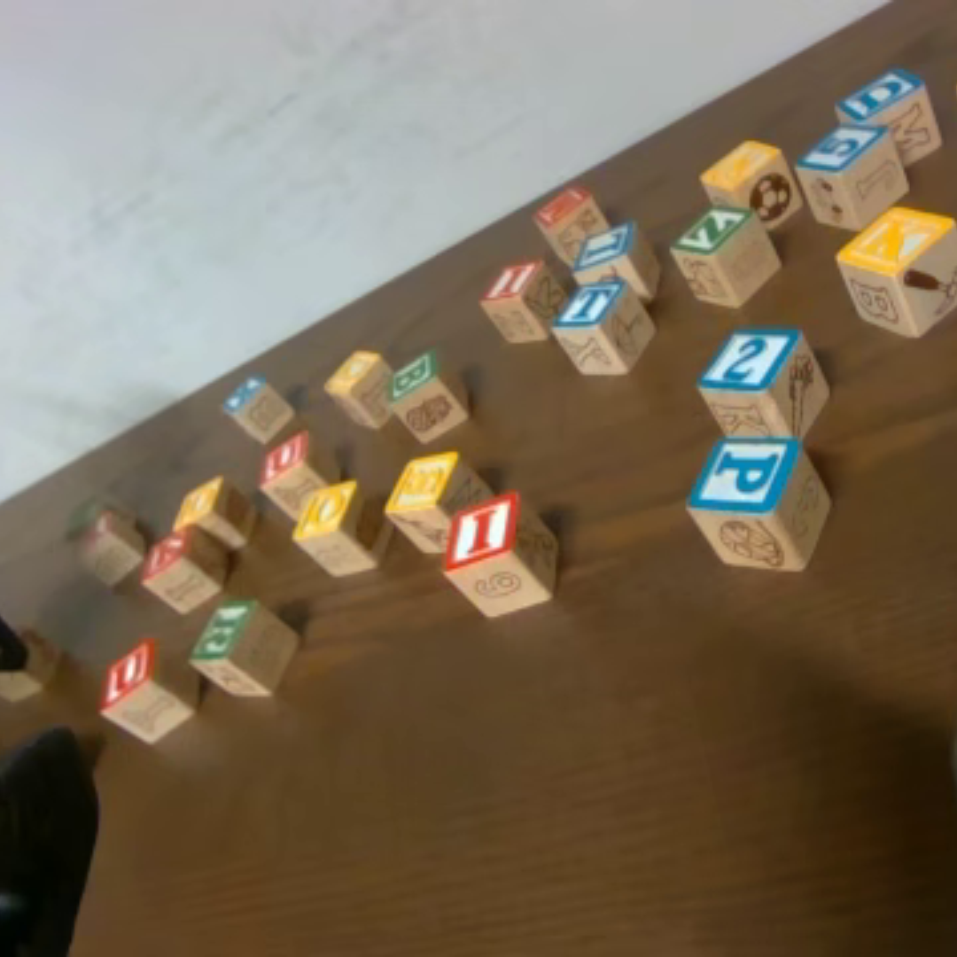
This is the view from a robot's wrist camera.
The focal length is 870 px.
(1) would 2.8 inches of forward travel leave the gripper short of the cube at (761, 495)
Return a boolean.
Solution: True
(2) What's the lateral misalignment of the cube at (761, 495) relative to the jaws in inches?
Solution: Right: 2.9 inches
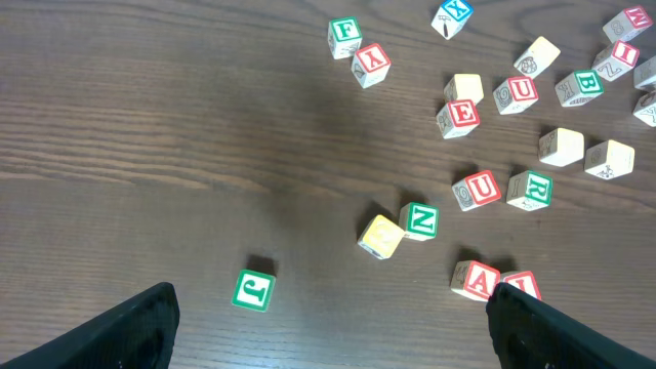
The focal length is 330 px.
(3) would 6.2 inches of forward travel leave the gripper short of the cube at (477, 191)
Return a boolean.
Solution: True
(4) What's the lateral misalignment of the block at (611, 155) relative to the jaws in inches?
Solution: Right: 11.9 inches
